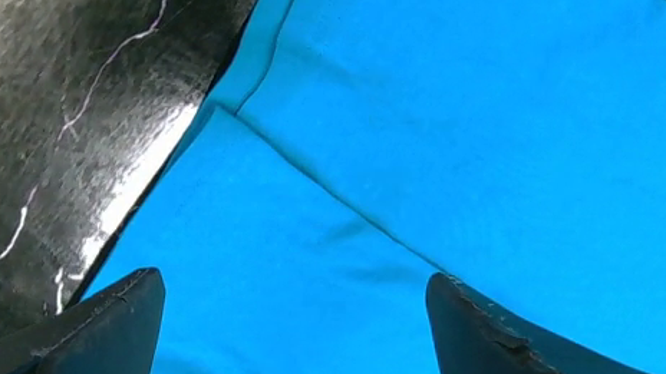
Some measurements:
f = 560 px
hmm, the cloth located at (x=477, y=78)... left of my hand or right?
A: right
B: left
A
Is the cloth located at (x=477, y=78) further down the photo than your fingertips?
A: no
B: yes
A
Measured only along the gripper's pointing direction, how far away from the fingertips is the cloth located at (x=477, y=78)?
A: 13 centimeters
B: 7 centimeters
A
